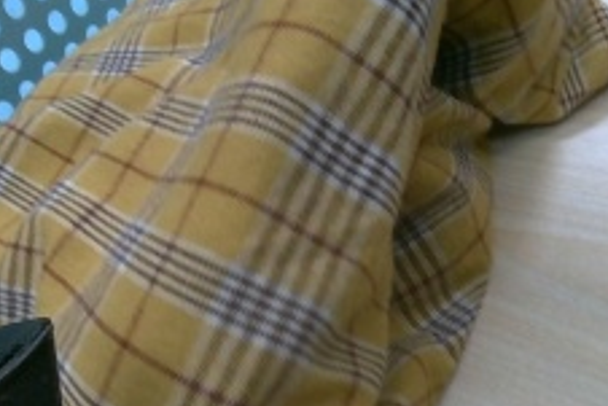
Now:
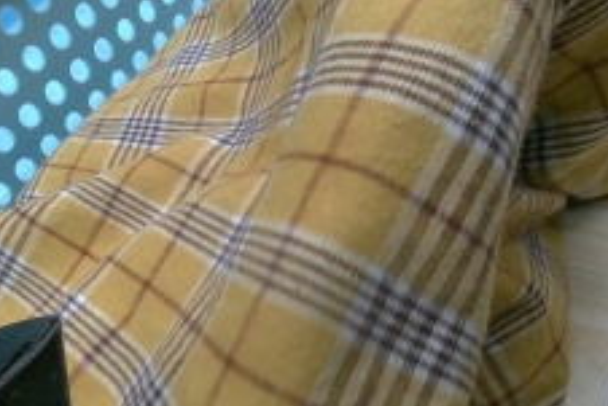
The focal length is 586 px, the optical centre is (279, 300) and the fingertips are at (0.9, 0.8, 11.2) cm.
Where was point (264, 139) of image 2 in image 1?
[229, 49]
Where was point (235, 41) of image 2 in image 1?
out of view
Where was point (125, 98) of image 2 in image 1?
[102, 38]
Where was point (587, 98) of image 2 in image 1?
[500, 19]
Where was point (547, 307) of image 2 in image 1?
[470, 199]
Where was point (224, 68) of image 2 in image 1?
[195, 3]
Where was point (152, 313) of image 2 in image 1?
[132, 187]
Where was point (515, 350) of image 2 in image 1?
[443, 235]
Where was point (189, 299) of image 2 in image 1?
[165, 169]
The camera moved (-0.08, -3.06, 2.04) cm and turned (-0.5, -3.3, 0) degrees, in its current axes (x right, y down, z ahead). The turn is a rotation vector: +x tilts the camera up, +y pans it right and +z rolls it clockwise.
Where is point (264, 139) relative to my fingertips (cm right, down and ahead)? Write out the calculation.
Same point in image 1: (229, 49)
Lens distortion: small
Without the rotation = (229, 49) rotated by (0.5, 3.3, 0) degrees = (263, 44)
Shift in y = 44 - 139 = -95 px
Pixels from centre = 44 - 300 = -256 px
Depth = (focal length * move down - pixels from centre * move ahead) / shift = (586 * (-3.06) - (-256) * 2.04) / (-95) = (-1793.16 - (-522.24)) / (-95) = -1270.92 / (-95) = 13.4 cm
Right of the camera = (x - centre x) * depth / focal length = (264 - 279) * 13.4 / 586 = -0.3 cm
Down from the camera = (y - centre y) * depth / focal length = (139 - 300) * 13.4 / 586 = -3.7 cm
From the fingertips = (right, down, depth) - fingertips = (-0.3, -3.7, 13.4) - (0.9, 0.8, 11.2) = (-1.2, -4.5, 2.2) cm
Would the fingertips close on that exact spot? no
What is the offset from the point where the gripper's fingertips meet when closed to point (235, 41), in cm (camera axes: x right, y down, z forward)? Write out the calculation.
Same point in image 1: out of view, so can't triangulate
Depth by eye ~ 16.9 cm
Right of the camera = (x - centre x) * depth / focal length = (235 - 279) * 16.9 / 586 = -1.3 cm
Down from the camera = (y - centre y) * depth / focal length = (41 - 300) * 16.9 / 586 = -7.5 cm
From the fingertips = (right, down, depth) - fingertips = (-1.3, -7.5, 16.9) - (0.9, 0.8, 11.2) = (-2.2, -8.3, 5.7) cm
Would the fingertips close on that exact spot? no
